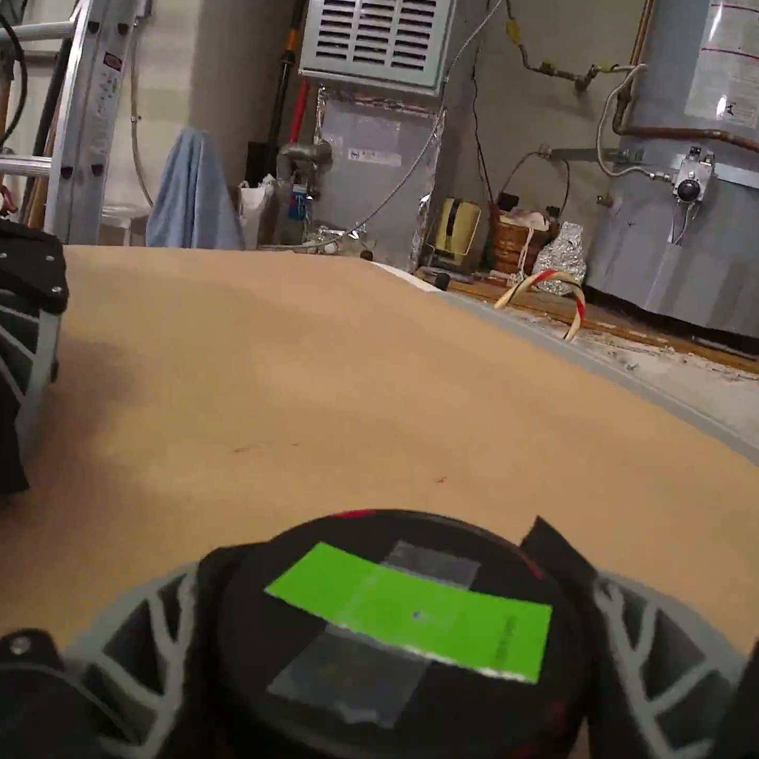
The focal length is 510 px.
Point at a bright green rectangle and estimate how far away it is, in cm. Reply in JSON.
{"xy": [463, 627], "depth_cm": 8.8}
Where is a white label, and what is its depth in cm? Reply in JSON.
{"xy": [739, 37], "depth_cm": 107.8}
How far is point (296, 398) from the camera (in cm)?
20.9
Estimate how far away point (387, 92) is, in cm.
123.7
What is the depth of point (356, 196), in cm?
143.9
